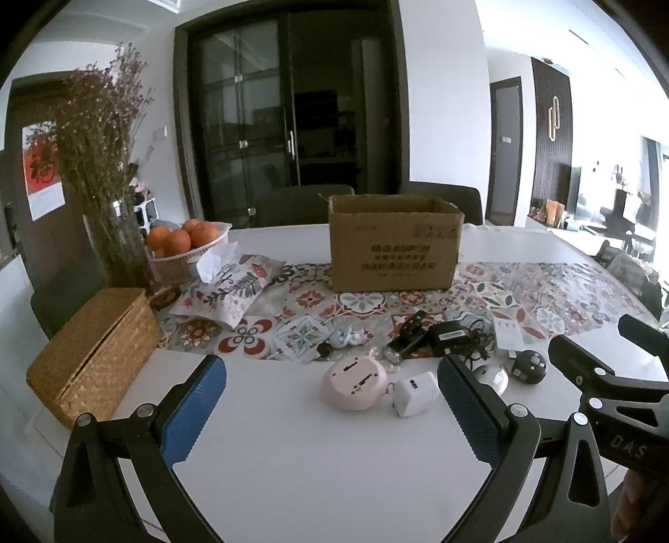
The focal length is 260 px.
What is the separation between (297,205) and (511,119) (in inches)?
142.10

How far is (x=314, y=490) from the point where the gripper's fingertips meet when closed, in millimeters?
175

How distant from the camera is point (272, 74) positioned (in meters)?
1.249

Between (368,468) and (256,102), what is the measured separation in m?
1.896

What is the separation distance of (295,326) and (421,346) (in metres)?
0.195

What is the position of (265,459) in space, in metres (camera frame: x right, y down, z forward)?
(-0.069, 0.184, 0.218)

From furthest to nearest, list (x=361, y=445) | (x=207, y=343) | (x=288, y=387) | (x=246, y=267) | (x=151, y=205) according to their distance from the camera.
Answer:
(x=151, y=205), (x=246, y=267), (x=207, y=343), (x=288, y=387), (x=361, y=445)

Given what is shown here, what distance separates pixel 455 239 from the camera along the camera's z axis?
0.407 m

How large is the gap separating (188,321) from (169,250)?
7.69 inches

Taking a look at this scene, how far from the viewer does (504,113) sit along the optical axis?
2.448 m

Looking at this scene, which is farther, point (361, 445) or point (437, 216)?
point (437, 216)

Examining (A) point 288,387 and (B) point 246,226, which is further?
(B) point 246,226

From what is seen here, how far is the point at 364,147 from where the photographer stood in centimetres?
161.4

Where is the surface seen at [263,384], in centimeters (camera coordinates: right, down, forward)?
(-8.8, 13.0, 30.6)

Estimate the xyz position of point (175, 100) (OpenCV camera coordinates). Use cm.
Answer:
(-109.7, -129.3, 120.3)

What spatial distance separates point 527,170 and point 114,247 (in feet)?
11.226

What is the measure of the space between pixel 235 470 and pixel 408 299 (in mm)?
381

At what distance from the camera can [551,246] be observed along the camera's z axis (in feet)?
2.125

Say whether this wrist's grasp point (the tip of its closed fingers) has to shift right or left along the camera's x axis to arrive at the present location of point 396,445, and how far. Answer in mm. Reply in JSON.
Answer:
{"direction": "right", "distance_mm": 68}

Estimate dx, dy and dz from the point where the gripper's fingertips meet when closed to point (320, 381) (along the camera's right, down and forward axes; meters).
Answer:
(-0.013, 0.088, 0.178)

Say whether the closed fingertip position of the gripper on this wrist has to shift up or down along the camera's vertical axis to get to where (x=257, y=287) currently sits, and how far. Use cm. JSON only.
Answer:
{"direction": "up", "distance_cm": 2.8}

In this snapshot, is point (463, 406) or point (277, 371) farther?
point (277, 371)

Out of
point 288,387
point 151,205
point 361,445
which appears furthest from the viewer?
point 151,205

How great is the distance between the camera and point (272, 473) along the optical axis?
0.204 metres

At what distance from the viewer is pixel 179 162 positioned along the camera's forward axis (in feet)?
4.775

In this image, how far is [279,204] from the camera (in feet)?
2.910

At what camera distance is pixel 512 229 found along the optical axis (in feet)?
2.531
